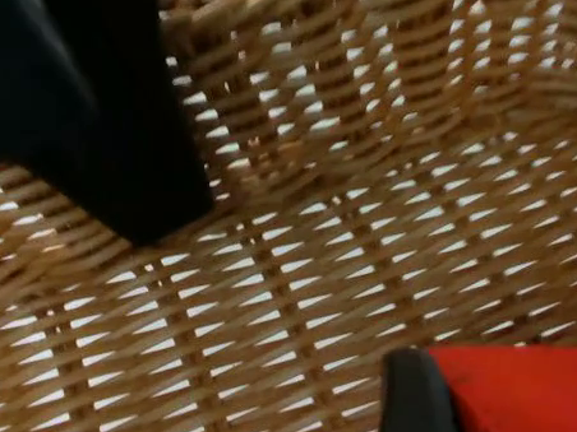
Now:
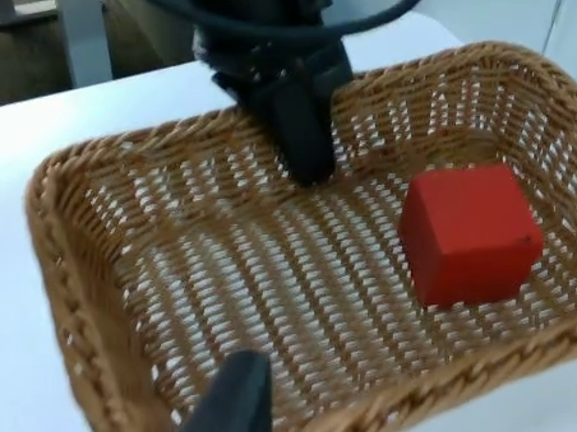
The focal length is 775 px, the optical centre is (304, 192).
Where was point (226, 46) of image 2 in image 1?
out of view
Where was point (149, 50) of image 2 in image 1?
out of view
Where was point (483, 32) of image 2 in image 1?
out of view
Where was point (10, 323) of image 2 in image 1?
out of view
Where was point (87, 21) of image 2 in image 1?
out of view
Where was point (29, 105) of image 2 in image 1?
out of view
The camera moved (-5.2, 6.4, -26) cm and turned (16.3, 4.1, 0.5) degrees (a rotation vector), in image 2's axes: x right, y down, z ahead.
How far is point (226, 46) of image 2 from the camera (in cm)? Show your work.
In image 1: out of view, so can't triangulate
Depth by eye ≈ 37.9 cm
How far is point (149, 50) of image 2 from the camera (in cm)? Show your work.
In image 1: out of view, so can't triangulate
Depth by eye ≈ 219.7 cm
